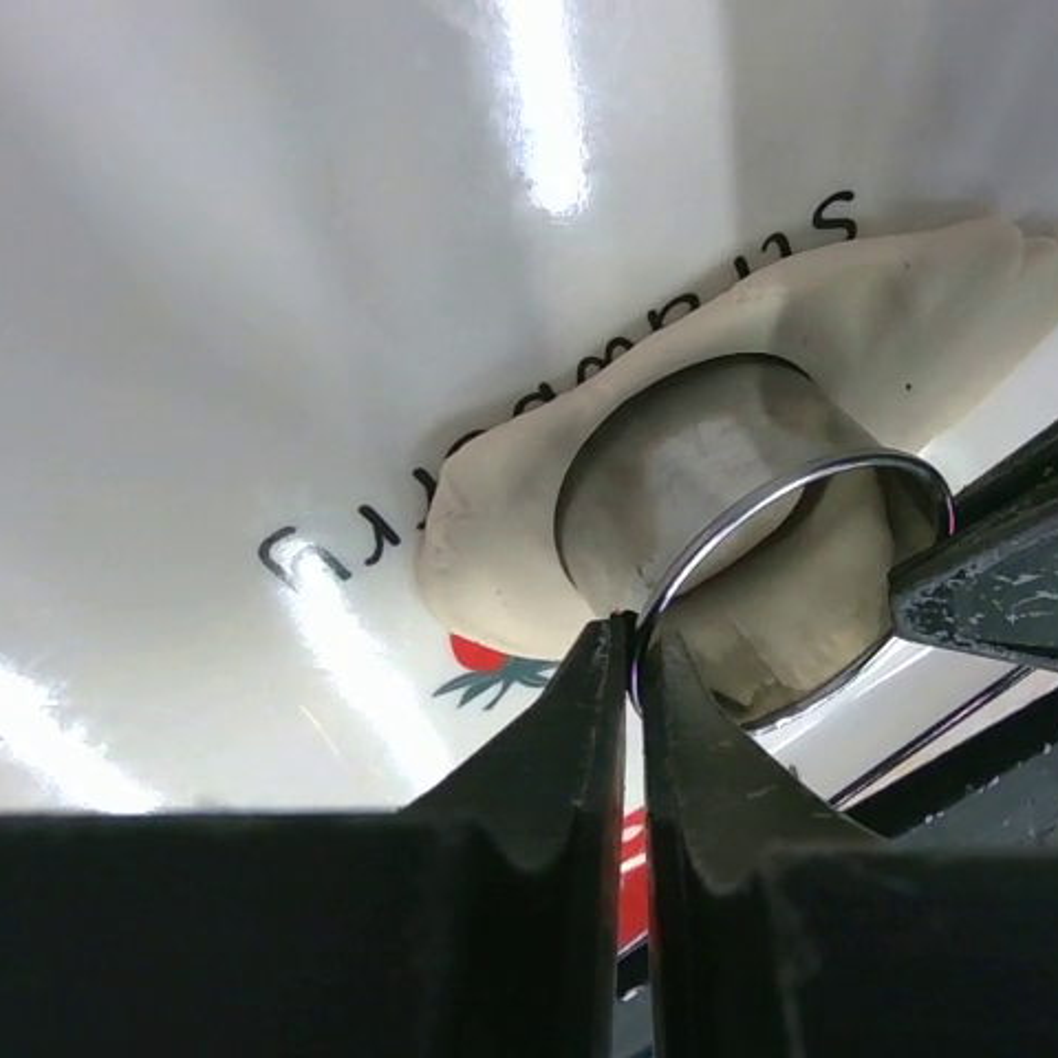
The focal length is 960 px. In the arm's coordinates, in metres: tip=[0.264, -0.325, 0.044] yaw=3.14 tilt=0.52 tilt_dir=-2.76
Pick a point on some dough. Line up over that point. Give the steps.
Dough: pixel (895, 309)
Where the gripper would land: (581, 587)
Offset right in the picture ≈ 0.062 m
Offset up in the picture ≈ 0.036 m
Picture right, in the arm's axes = (cos(yaw), sin(yaw)) = (cos(3.14), sin(3.14)) = (-1.000, 0.002)
Picture up, in the arm's axes = (-sin(yaw), cos(yaw)) = (-0.002, -1.000)
Move = offset right × picture right + offset up × picture up = 0.062 × (-1.000, 0.002) + 0.036 × (-0.002, -1.000) = (-0.062, -0.036) m
New position = tip + move = (0.264, -0.325) + (-0.062, -0.036) = (0.202, -0.361) m
Distance to move = √((-0.062)² + (-0.036)²) = 0.072 m
Lined up before moving (within 0.02 m)? 0.072 ≥ 0.02, so no
